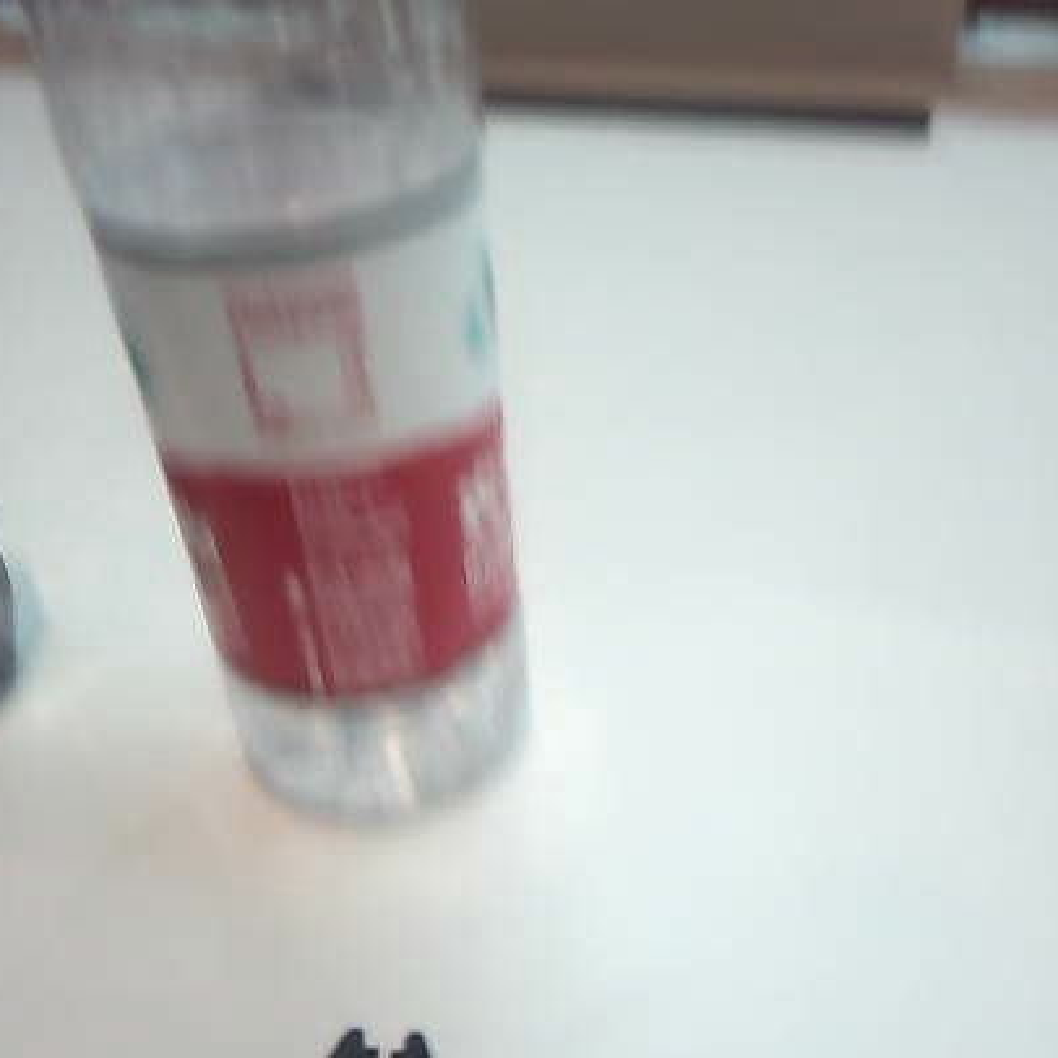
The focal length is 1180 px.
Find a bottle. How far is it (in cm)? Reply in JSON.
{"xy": [269, 155], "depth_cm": 14.9}
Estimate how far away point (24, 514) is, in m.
0.343
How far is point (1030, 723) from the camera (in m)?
0.246
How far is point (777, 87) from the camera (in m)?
0.589
